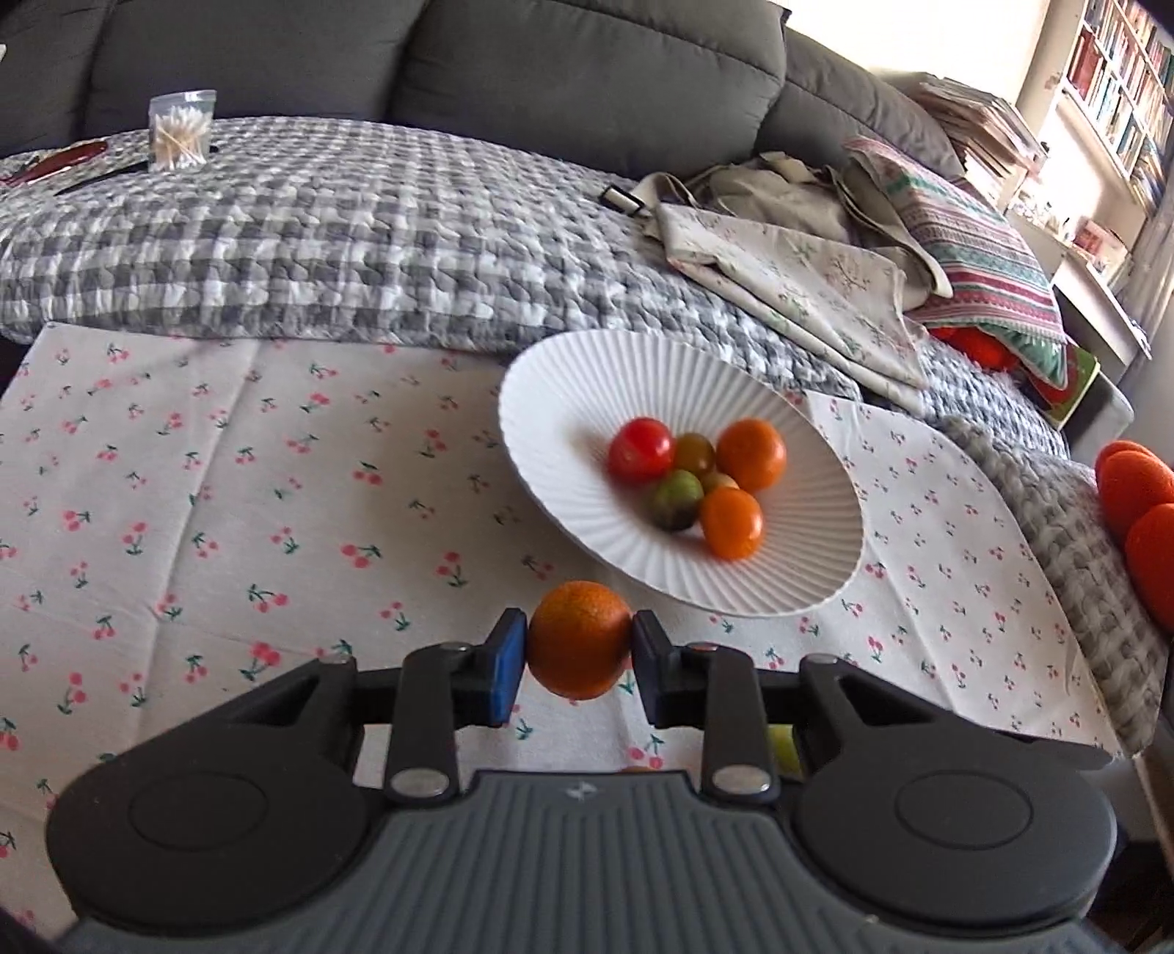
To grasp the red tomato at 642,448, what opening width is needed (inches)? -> ~1.4 inches
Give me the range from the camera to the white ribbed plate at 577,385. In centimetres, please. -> ~31.7 centimetres
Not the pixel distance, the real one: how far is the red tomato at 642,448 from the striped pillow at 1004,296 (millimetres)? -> ~643 millimetres
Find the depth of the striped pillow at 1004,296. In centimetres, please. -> ~53.5 centimetres
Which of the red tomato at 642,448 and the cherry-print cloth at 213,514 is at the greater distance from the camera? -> The red tomato
